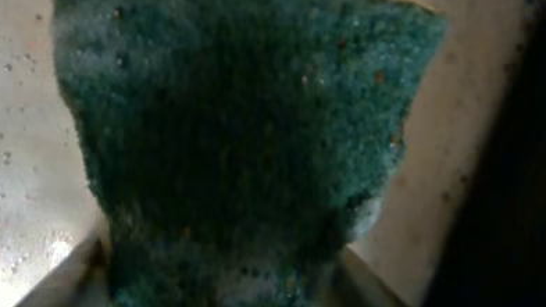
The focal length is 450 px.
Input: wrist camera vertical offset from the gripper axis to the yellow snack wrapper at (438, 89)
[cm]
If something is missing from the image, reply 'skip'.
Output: skip
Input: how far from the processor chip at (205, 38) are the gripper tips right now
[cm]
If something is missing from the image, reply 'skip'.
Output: skip
